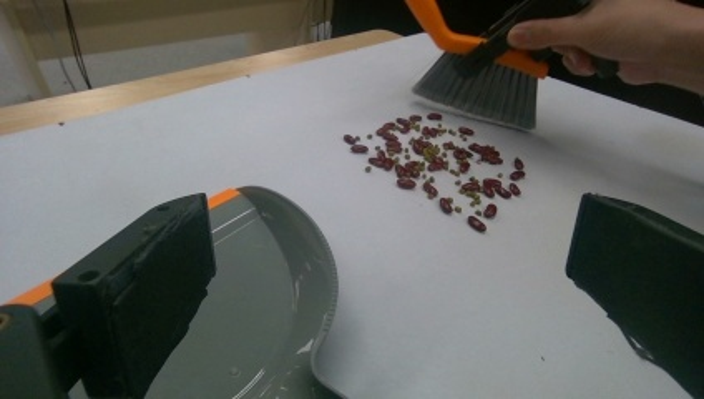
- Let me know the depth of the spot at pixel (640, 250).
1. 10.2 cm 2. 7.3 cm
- 2. 7.3 cm
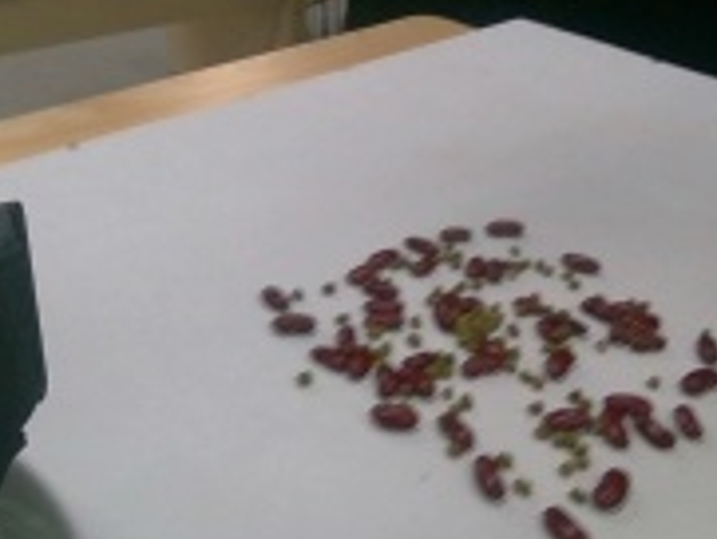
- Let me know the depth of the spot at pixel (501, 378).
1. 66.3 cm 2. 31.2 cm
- 2. 31.2 cm
